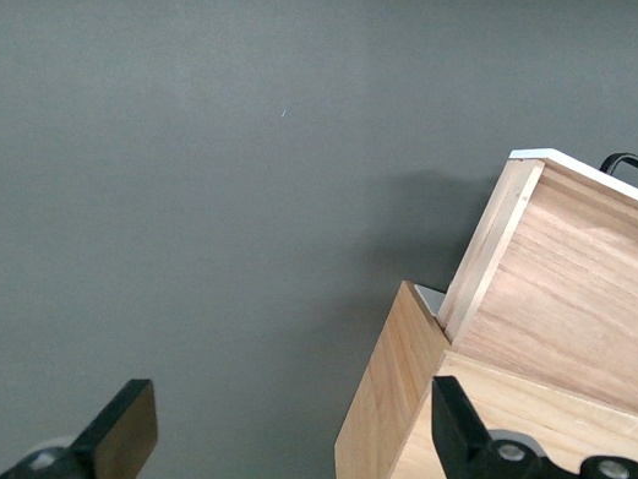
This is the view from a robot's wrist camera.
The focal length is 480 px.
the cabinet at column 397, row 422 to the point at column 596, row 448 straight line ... 17.4 centimeters.
